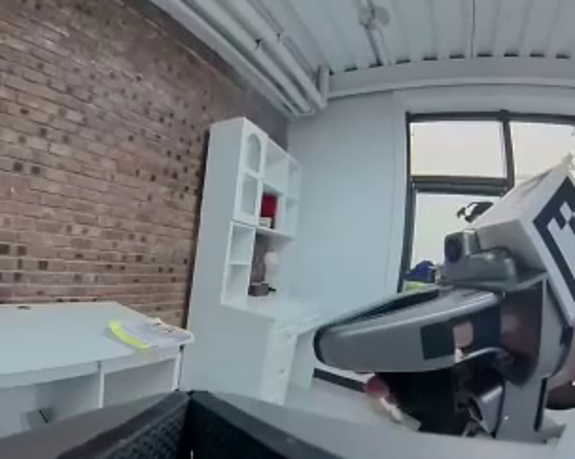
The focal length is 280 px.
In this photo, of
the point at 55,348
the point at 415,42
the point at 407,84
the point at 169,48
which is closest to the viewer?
the point at 55,348

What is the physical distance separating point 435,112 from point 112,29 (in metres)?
2.858

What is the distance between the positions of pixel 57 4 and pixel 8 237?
114.6 centimetres

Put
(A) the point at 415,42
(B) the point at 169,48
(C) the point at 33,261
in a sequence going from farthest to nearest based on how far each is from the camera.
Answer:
(A) the point at 415,42 → (B) the point at 169,48 → (C) the point at 33,261

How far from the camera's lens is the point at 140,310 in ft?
4.624

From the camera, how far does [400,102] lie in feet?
9.102

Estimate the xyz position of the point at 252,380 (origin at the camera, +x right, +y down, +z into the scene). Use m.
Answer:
(-0.153, 0.840, 1.475)

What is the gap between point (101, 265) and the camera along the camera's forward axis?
1.175m

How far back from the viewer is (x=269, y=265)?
2.456 m

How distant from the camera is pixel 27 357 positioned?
470 millimetres

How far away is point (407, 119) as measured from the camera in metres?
2.838

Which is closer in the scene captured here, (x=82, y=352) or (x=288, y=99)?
(x=82, y=352)

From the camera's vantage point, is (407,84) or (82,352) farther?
(407,84)

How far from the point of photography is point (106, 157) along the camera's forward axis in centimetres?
118.1

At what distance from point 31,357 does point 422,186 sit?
3.061 metres

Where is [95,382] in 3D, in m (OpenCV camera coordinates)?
(-0.550, 0.478, 0.654)

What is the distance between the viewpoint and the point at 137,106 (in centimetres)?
133.2

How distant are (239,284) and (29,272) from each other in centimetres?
125.7

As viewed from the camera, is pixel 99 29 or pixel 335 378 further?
pixel 335 378

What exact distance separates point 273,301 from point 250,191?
803 mm

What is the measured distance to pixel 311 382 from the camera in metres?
2.365

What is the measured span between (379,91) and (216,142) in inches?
76.30

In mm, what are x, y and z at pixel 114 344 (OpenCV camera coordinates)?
(-505, 360, 710)
